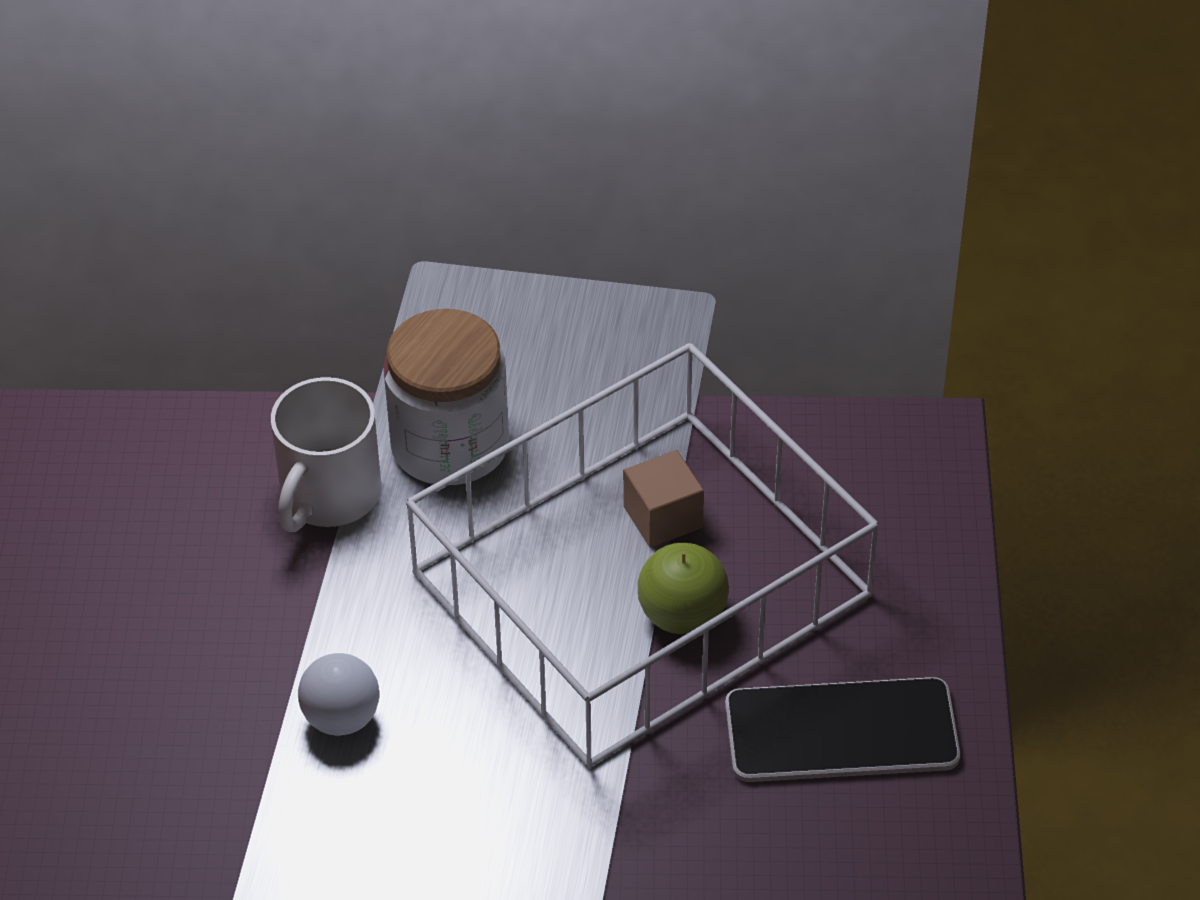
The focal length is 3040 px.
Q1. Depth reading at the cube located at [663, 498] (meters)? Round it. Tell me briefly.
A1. Estimated at 2.2 metres.

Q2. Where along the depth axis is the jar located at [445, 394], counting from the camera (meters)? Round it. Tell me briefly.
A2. 2.2 metres or so.

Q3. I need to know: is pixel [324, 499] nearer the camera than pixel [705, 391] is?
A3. yes

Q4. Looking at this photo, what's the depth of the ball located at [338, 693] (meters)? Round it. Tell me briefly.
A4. Close to 2.1 metres.

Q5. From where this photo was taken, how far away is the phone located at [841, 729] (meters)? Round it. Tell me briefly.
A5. Close to 2.1 metres.

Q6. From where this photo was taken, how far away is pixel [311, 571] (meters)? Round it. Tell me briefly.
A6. Around 2.2 metres.

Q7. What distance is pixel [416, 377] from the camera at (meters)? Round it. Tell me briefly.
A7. 2.2 metres from the camera.

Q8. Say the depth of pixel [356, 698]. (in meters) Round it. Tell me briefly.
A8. Depth: 2.1 metres.

